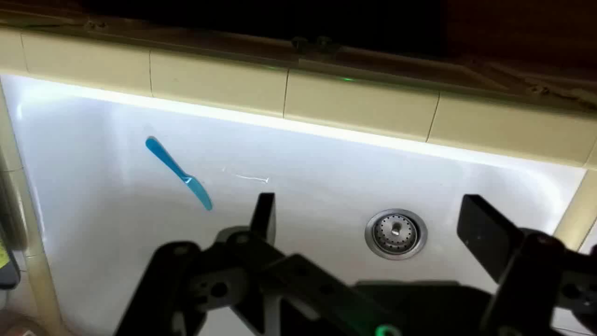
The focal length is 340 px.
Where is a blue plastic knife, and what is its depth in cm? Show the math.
Location: (152, 143)
Opposite edges: (147, 138), (212, 205)
Apparent size = √((212 − 147)² + (205 − 138)²) = 93 px
True size ≈ 16.9 cm
Depth = focal length × true size ÷ apparent size = 340 × 16.9 ÷ 93 = 61.8 cm
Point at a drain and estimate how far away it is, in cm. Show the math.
Location: (394, 229)
Opposite edges: (365, 234), (426, 234)
Apparent size = 426 − 365 = 61 px
True size ≈ 11.0 cm
Depth = focal length × true size ÷ apparent size = 340 × 11.0 ÷ 61 = 61.3 cm
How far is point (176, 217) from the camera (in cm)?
68.7
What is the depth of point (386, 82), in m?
0.348
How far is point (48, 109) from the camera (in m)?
0.500
